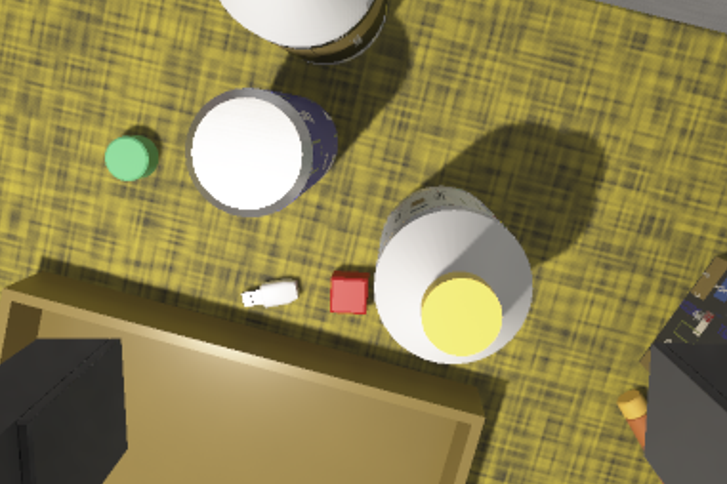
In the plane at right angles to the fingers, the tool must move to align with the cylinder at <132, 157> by 5.5 inches left and 0.9 inches up.
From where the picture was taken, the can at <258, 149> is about 12.3 inches away.
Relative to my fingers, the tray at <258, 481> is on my left.
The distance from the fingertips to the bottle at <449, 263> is 6.6 inches.
